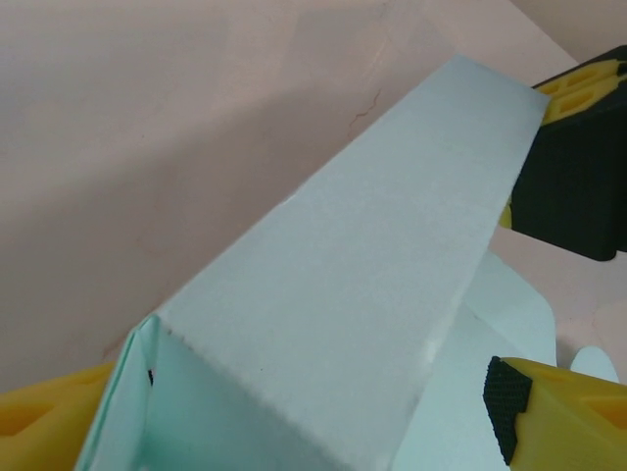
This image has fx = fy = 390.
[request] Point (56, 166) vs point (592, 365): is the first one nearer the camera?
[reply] yes
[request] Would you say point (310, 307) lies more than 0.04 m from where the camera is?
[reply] yes
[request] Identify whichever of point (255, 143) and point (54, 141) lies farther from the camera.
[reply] point (255, 143)
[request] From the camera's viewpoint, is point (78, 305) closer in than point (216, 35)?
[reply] yes
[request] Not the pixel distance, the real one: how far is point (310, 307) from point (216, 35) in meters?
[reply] around 0.246 m
